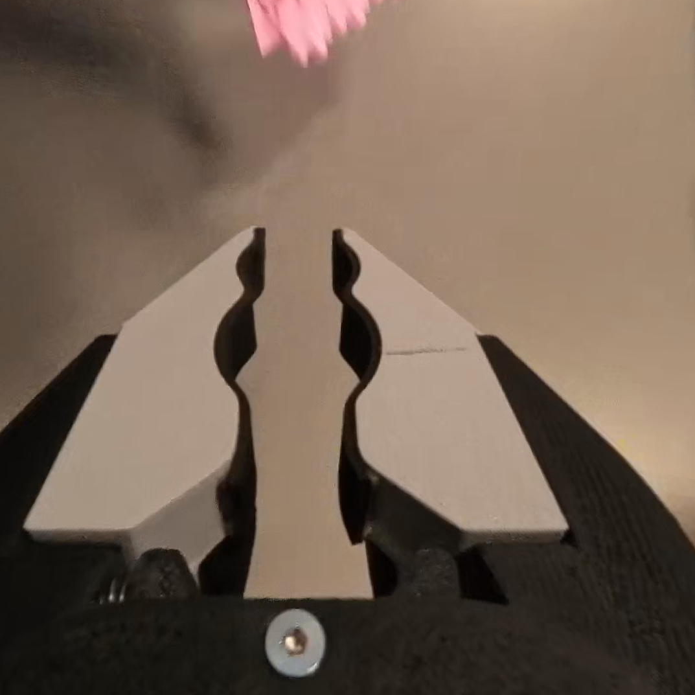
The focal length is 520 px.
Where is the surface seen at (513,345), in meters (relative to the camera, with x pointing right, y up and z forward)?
(0.061, 0.003, 0.204)

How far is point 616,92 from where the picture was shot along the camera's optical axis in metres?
0.192

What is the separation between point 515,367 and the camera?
9.3 centimetres

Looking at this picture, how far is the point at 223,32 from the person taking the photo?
6.96 inches

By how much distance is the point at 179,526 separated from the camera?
69 mm

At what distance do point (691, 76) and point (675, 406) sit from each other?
0.402 ft

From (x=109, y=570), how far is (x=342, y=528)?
15.3 cm

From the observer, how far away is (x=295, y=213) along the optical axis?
19.0 centimetres

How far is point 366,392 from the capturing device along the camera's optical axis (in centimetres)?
8.5

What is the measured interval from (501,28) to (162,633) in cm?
21.0

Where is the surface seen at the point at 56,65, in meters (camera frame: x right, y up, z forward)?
(-0.109, 0.106, 0.174)

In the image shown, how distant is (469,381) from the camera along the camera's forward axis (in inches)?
3.50

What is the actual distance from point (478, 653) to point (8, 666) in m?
0.044

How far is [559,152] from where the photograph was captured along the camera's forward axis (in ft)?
0.635

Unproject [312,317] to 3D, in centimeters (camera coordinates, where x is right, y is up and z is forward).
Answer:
(-1.4, 1.3, 19.6)

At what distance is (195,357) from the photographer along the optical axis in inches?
3.52
